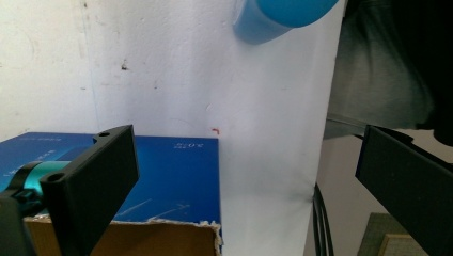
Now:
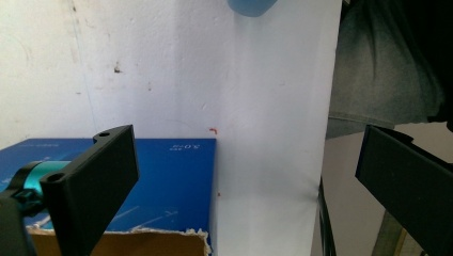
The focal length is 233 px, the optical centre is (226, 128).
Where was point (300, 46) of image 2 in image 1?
[303, 52]
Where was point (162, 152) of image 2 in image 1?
[167, 149]
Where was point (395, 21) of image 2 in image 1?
[389, 34]
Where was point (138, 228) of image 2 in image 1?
[153, 219]
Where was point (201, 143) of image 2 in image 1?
[204, 142]
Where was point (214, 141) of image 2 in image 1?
[216, 141]
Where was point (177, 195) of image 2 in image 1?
[187, 190]
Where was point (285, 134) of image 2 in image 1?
[285, 136]
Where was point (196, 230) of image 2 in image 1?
[209, 222]
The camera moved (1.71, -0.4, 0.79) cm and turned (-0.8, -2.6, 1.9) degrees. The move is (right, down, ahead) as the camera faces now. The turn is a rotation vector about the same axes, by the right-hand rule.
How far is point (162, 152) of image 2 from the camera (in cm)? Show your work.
Same point in image 1: (167, 149)
Lens distortion: small
Corrected for the turn = (167, 149) rotated by (0.8, 2.6, -1.9) degrees = (179, 147)
Parallax in x = 179 - 162 = 17 px
Pixels from centre = 179 - 226 = -47 px
Depth = (focal length × move right - pixels from centre × move ahead) / parallax = (233 × 1.71 - (-47) × 0.79) / 17 = (398.43 - (-37.13)) / 17 = 435.56 / 17 = 25.6 cm
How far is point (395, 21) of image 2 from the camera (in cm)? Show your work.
Same point in image 1: (389, 34)
Lens distortion: small
Corrected for the turn = (389, 34) rotated by (0.8, 2.6, -1.9) degrees = (403, 21)
Parallax in x = 403 - 395 = 8 px, too small to triangulate
Estimated depth ≈ 34.4 cm
